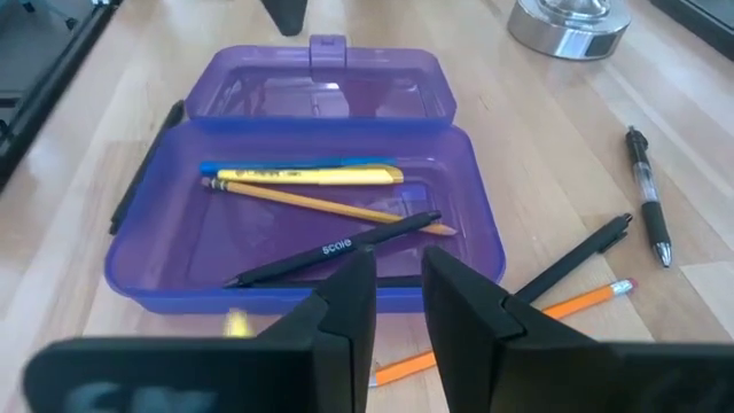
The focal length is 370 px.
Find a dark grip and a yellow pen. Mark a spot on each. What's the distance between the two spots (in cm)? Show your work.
Dark grip: at (654, 219), depth ≈ 26.2 cm
Yellow pen: at (379, 176), depth ≈ 27.7 cm
Gap across the image ≈ 19.8 cm
Depth gap = 27.7 − 26.2 = 1.5 cm
Total distance = √(gap across the image² + depth gap²) = √(19.8² + 1.5²) = 19.9 cm
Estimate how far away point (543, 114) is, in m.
0.344
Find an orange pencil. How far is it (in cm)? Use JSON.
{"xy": [421, 361], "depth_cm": 19.9}
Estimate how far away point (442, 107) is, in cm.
34.4
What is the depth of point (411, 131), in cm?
28.7
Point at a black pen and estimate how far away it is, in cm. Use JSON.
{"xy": [610, 234], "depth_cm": 25.3}
